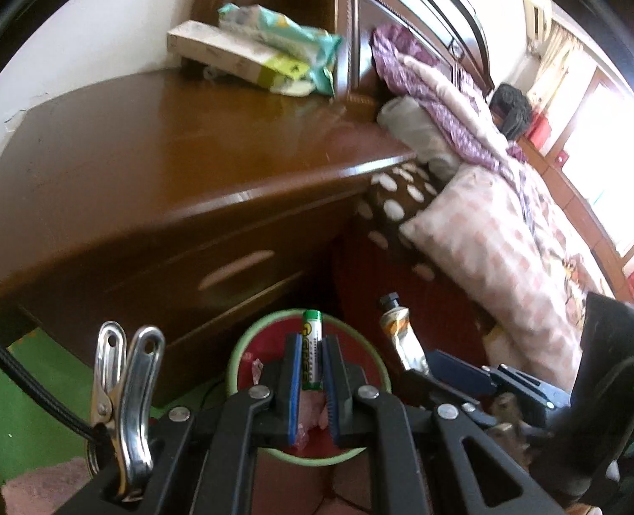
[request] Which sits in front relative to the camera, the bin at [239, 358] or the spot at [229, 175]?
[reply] The spot at [229, 175], it seems.
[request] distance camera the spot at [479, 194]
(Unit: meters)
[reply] 0.300 m.
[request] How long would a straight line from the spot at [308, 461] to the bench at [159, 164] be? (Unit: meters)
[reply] Approximately 0.352 m.
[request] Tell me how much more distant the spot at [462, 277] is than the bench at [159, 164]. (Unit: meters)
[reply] It's 0.149 m farther away.
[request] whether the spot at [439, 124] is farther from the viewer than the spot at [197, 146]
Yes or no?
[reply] yes
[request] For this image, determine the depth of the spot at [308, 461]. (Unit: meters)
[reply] Estimated at 0.255 m.
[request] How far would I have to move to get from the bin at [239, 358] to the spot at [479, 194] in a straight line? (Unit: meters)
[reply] Best guess: 0.398 m.
